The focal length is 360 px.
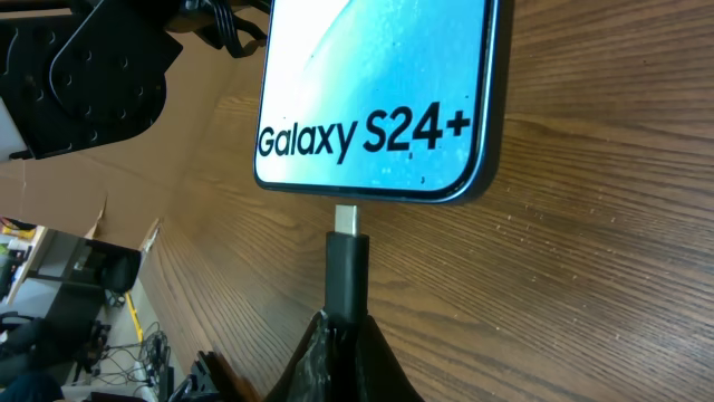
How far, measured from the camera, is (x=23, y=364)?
2886 mm

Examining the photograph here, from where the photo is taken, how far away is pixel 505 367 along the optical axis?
23.9 cm

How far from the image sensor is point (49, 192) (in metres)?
0.65

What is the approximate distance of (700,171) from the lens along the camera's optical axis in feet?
0.68

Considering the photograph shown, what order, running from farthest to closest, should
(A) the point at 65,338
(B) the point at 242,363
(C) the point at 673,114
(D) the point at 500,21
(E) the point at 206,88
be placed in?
(A) the point at 65,338, (E) the point at 206,88, (B) the point at 242,363, (C) the point at 673,114, (D) the point at 500,21

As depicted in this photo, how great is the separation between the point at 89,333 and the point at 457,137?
443.7 centimetres

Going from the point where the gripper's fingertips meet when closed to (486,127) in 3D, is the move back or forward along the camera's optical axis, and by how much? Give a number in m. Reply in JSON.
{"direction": "back", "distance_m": 0.035}

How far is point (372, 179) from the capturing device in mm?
75

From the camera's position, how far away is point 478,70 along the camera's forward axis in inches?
2.42

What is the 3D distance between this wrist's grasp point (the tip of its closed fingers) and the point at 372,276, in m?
0.25

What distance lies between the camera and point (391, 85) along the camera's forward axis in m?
0.07

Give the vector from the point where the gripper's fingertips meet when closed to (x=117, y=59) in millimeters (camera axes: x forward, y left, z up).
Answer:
(70, 108, 99)

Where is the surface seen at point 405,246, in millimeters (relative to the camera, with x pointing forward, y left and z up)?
(328, -47, -42)

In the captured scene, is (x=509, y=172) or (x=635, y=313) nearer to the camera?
(x=635, y=313)

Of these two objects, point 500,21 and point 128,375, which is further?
point 128,375

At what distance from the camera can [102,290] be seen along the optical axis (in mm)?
3550

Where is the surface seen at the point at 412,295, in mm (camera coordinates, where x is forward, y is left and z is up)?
(305, -49, -81)

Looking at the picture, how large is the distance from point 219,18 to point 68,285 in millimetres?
4235

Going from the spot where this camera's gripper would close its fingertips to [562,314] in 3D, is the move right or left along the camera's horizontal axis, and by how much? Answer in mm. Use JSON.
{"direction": "right", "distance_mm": 133}

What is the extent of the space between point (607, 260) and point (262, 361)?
349 mm

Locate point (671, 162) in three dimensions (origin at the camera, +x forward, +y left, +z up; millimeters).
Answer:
(217, -192, 22)

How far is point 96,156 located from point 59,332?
362.9cm

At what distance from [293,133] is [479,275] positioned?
0.22 m

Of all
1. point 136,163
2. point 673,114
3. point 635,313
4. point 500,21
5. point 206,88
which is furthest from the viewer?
point 206,88

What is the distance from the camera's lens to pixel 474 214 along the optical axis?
293mm

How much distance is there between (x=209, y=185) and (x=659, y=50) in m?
0.65

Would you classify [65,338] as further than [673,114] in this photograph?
Yes
